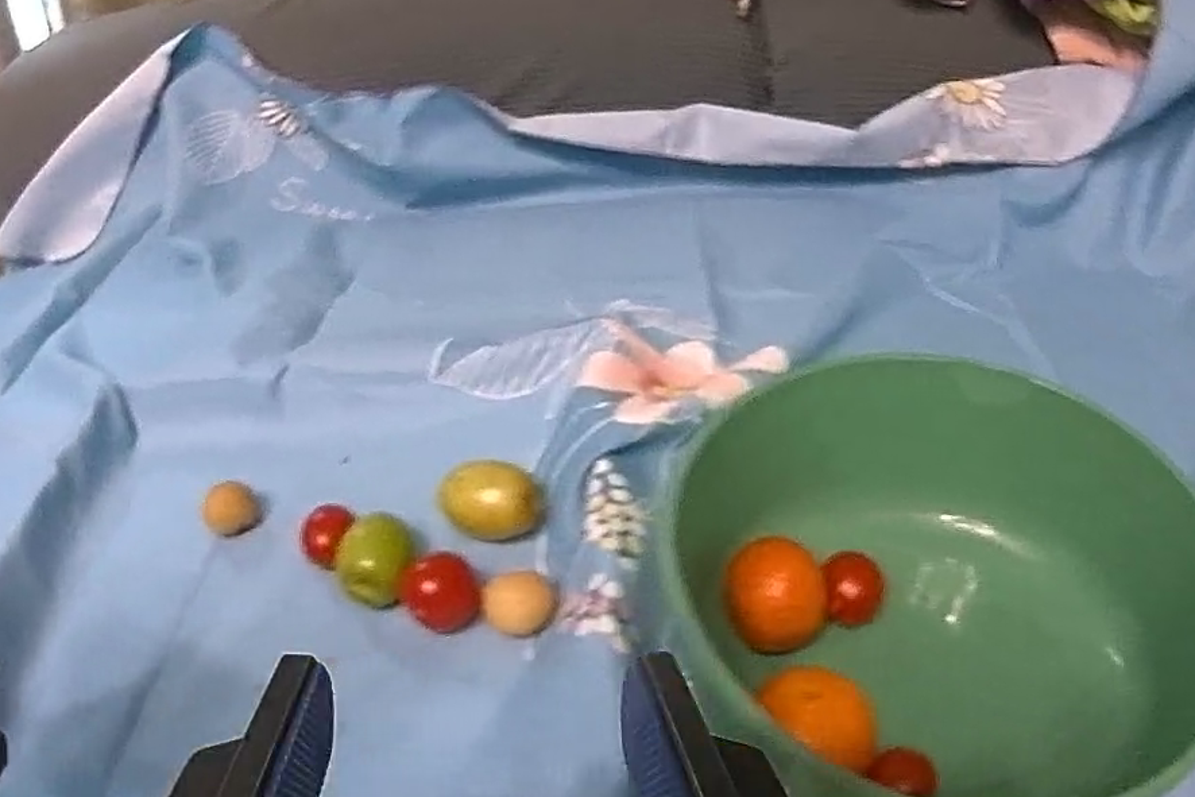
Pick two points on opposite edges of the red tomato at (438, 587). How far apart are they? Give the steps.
Actual size ≈ 3.2 cm
Opposite edges: (419, 558), (464, 627)
Size in the image = √((464 - 419)² + (627 - 558)²) = 82 px
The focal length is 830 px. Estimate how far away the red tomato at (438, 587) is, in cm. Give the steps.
Depth = focal length · actual size / size in the image = 830 · 3.2 / 82 = 32.4 cm
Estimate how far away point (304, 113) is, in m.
0.616
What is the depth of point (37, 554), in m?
0.362
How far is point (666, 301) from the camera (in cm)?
48.2
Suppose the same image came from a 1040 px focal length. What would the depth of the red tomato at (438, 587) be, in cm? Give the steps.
Depth = focal length · actual size / size in the image = 1040 · 3.2 / 82 = 40.6 cm
